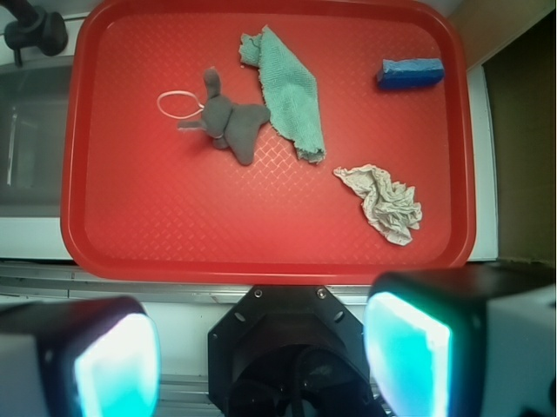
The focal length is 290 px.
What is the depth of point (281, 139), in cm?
29.5
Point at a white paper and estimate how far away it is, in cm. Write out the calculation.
Pixel: (383, 201)
Opposite edges: (364, 211), (404, 184)
Size in pixels = sqrt((404 - 364)^2 + (211 - 184)^2) = 48 px
Physical size ≈ 4.6 cm
Depth = focal length * physical size / size in pixels = 290 * 4.6 / 48 = 27.8 cm
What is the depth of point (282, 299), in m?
0.267
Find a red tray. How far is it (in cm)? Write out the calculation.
Pixel: (166, 217)
Opposite edges: (65, 142), (471, 142)
Size in pixels = 471 - 65 = 406 px
Physical size ≈ 42.1 cm
Depth = focal length * physical size / size in pixels = 290 * 42.1 / 406 = 30.1 cm
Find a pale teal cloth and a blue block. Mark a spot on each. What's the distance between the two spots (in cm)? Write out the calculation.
Pale teal cloth: pixel (292, 91), depth ≈ 29.0 cm
Blue block: pixel (410, 73), depth ≈ 28.1 cm
Offset in the image plane ≈ 12.0 cm
Depth offset = 29.0 - 28.1 = 0.9 cm
Distance = sqrt(offset in the image plane^2 + depth offset^2) = sqrt(12.0^2 + 0.9^2) = 12.0 cm
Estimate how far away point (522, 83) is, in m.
0.263
